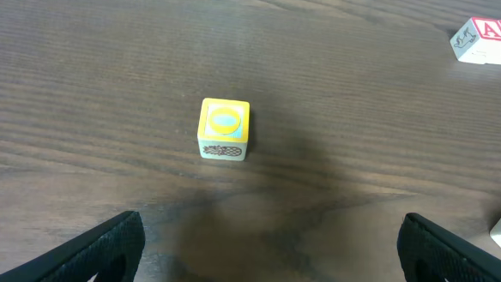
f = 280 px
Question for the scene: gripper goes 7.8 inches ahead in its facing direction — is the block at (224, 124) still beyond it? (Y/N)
N
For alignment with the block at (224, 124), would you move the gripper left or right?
Left
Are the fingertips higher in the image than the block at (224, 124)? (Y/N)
N
